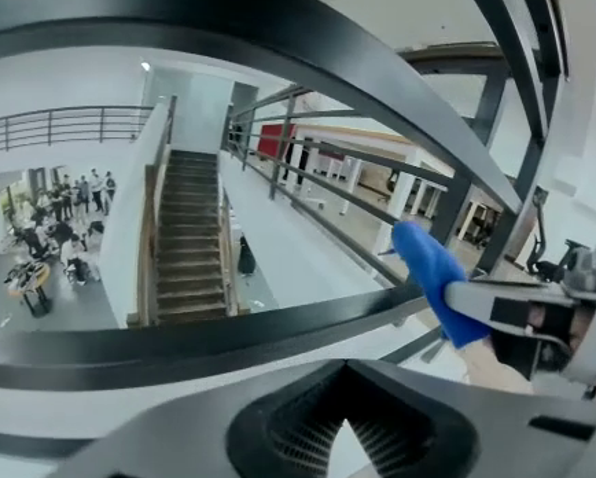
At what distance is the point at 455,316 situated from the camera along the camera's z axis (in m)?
0.146

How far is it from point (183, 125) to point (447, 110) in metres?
7.789

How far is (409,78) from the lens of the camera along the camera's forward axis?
0.152 metres

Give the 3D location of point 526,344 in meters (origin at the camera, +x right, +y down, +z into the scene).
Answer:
(0.197, 0.093, 0.100)

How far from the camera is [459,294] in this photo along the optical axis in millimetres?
142

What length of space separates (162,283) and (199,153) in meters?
3.405

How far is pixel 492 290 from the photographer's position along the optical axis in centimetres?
11.8

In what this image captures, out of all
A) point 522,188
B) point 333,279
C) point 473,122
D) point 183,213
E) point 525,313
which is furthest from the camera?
point 183,213

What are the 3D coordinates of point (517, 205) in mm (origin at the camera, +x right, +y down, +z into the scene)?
(432, -80, 274)

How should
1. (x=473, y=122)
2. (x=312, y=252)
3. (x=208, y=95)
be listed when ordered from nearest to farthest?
(x=473, y=122)
(x=312, y=252)
(x=208, y=95)

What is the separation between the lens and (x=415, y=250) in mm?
185

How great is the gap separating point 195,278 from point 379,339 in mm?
3771

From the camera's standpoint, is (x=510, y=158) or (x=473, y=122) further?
(x=510, y=158)

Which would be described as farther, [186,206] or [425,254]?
[186,206]

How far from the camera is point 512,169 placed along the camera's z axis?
2.398 m

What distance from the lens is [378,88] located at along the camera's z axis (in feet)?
0.514

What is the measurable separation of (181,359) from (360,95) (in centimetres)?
29.2

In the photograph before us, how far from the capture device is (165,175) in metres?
4.437

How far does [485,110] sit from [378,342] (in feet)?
2.408

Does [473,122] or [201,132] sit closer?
[473,122]

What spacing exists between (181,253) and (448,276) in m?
4.315

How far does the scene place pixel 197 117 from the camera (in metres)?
6.085

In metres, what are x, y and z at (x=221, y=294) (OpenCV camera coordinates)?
(-1.404, 0.986, 3.703)
